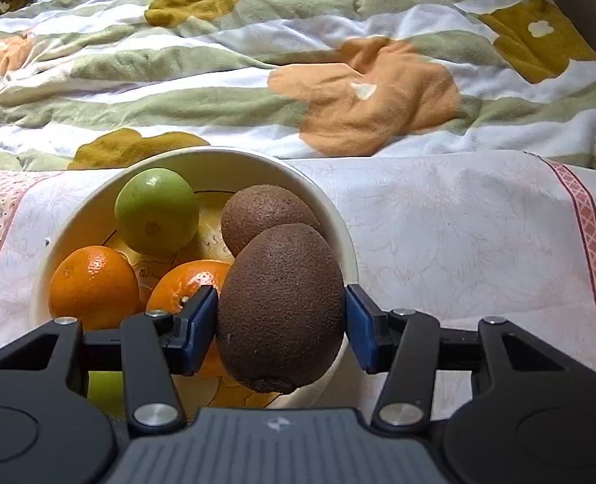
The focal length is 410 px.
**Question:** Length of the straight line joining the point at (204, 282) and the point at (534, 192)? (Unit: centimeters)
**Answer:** Around 22.6 cm.

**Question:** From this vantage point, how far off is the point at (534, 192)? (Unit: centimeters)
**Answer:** Around 25.9 cm.

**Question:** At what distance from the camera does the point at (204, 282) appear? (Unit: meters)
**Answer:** Around 0.197 m.

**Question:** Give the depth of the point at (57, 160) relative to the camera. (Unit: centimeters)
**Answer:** Around 61.7 cm.

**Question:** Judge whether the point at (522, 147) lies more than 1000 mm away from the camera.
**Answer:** No.

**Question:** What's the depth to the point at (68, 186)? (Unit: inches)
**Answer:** Around 12.9 in.

